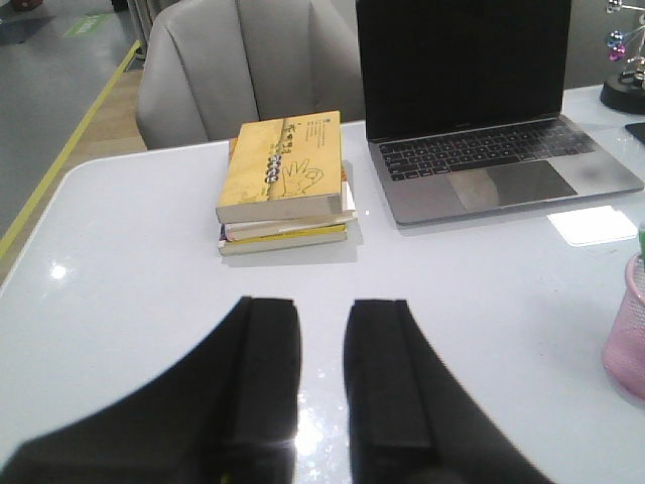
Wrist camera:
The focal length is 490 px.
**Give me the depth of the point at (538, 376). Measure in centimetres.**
42.0 centimetres

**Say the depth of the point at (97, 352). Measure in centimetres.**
49.3 centimetres

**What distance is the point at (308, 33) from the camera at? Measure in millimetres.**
1025 millimetres

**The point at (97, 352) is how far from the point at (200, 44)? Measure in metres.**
0.702 metres

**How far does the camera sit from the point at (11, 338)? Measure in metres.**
0.521 metres

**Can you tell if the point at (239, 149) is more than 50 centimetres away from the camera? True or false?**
true

